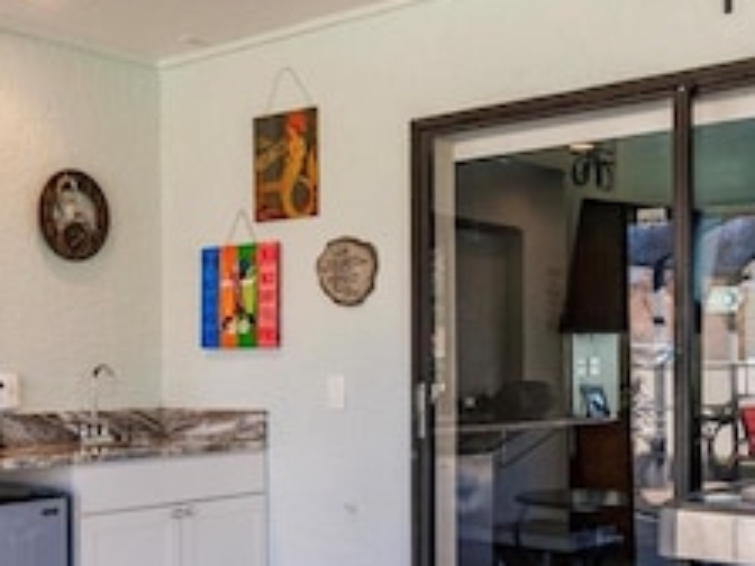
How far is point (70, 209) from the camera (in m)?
4.633
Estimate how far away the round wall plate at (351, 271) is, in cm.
438.3
